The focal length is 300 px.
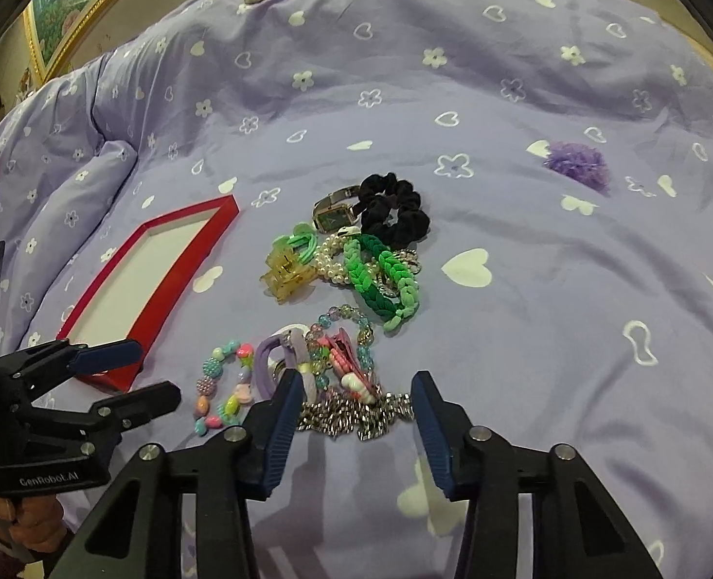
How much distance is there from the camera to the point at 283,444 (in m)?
0.084

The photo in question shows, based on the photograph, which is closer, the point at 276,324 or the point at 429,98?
the point at 276,324

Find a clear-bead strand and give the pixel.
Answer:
(348, 322)

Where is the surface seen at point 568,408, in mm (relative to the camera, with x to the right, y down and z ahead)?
(108, 59, 115)

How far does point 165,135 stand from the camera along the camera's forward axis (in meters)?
0.569

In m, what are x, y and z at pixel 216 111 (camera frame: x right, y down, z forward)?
(-0.302, -0.390, 0.512)

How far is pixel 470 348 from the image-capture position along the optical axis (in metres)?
0.161

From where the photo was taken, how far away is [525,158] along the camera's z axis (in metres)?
0.292

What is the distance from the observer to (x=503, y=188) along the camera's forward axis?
25.6 centimetres

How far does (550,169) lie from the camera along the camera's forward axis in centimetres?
25.7

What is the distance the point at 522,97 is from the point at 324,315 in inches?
18.12

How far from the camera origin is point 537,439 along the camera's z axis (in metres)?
0.110

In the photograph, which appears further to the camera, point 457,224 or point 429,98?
point 429,98

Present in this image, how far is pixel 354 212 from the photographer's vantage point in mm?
278

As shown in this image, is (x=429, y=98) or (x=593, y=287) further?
(x=429, y=98)

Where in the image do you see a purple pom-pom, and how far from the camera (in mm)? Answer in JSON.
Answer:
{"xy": [577, 164], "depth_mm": 233}

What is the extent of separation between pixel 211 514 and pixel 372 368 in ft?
0.426

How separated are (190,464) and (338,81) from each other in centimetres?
58.6

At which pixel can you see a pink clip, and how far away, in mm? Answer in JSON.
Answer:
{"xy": [347, 351], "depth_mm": 170}

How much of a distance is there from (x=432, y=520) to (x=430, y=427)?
0.054m

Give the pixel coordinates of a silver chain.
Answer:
(358, 414)
